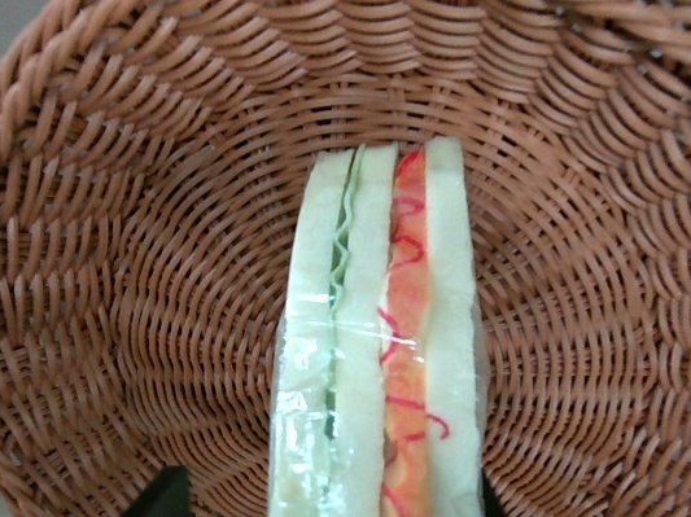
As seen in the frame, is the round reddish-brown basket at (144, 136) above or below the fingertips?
above
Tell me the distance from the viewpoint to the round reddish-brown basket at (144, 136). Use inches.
6.7
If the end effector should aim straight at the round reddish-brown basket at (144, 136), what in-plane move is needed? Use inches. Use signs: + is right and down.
[-2.5, -4.4]
